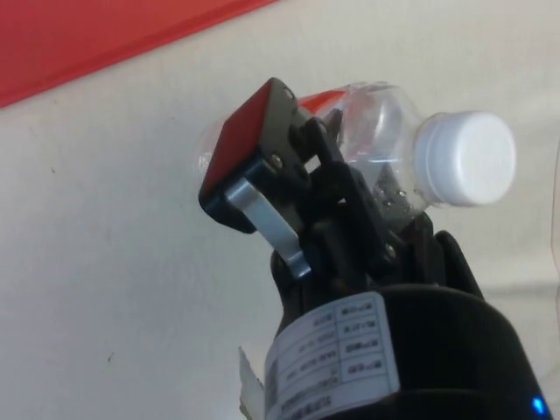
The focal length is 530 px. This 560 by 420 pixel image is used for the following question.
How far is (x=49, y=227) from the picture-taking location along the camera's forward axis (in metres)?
0.546

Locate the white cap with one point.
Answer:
(464, 158)

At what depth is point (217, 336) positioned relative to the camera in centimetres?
65.4

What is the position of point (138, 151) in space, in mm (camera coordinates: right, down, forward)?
(-139, -66, 519)

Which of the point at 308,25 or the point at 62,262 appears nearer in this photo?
the point at 308,25

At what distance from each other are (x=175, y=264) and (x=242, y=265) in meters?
0.075

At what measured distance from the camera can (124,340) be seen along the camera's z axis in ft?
2.088

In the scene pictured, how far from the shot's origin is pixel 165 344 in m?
0.649

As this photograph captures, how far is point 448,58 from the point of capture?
0.514 m

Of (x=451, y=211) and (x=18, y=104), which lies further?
(x=451, y=211)

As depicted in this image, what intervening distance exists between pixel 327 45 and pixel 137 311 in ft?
1.187

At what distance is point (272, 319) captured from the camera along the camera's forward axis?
654 mm

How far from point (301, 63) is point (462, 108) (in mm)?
174

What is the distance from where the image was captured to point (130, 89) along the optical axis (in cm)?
48.8

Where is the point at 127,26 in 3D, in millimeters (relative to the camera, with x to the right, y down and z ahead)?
(-132, -164, 458)

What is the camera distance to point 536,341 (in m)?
0.738

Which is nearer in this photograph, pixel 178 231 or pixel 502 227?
pixel 178 231

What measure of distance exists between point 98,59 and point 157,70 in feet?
0.166
